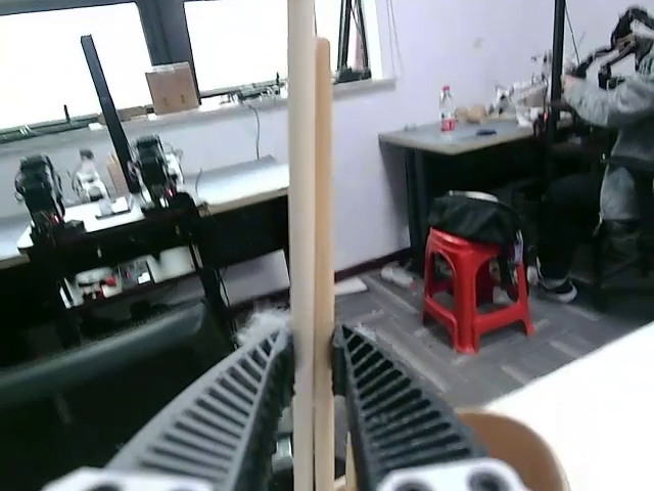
Compute the depth of the point at <280, 91> in camera coordinates. Answer in feet. Answer in JSON. -> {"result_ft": 6.6}
How much further away from here is the point at <431, 304> than the point at <137, 467> (feet)? Answer in JSON. -> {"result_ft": 5.5}
depth from camera for the point at <562, 171>
Answer in feet. Answer in JSON. -> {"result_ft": 6.0}
Give the depth of the point at <54, 18> relative to the camera. Answer in feet. Answer in JSON. -> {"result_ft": 5.5}
Compute the depth of the point at <142, 65> in camera coordinates. Answer in feet. Answer in JSON. -> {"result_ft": 6.0}
depth from camera for the point at <259, 135>
Answer in feet. Answer in JSON. -> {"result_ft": 6.5}
I want to know how far the point at <280, 91> is from the point at <431, 304>. Answer in feet. Answer in JSON. -> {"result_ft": 3.6}
